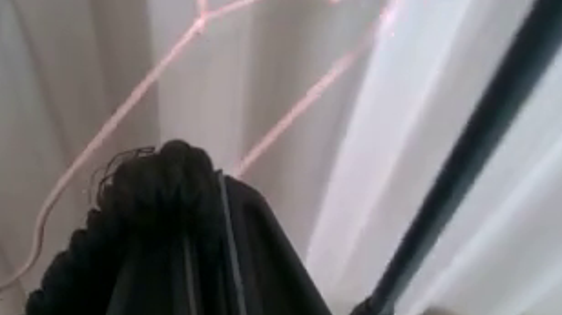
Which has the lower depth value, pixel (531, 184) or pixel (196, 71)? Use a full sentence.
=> Weighing pixel (531, 184) against pixel (196, 71) for camera distance, the nearer is pixel (196, 71).
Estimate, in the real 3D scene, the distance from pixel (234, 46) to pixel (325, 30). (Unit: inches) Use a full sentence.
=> The real-world distance between pixel (234, 46) and pixel (325, 30) is approximately 4.0 inches.
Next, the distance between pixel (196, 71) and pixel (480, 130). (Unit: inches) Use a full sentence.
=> In the real scene, pixel (196, 71) and pixel (480, 130) are separated by 14.9 inches, point to point.
